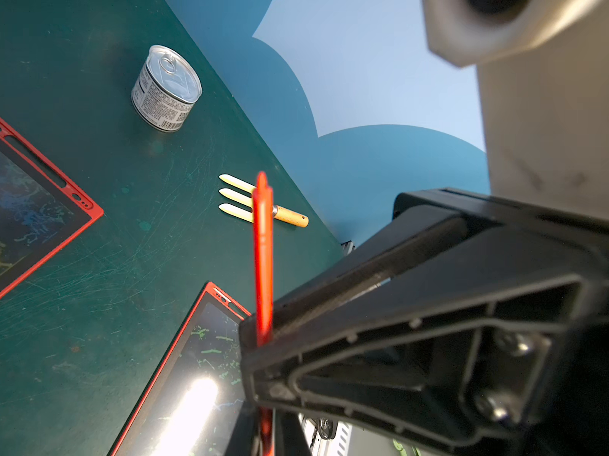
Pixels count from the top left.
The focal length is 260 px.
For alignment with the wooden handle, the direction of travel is right.
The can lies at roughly 31.4 centimeters from the camera.
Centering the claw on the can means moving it 12.3 centimeters left and 11.0 centimeters up.
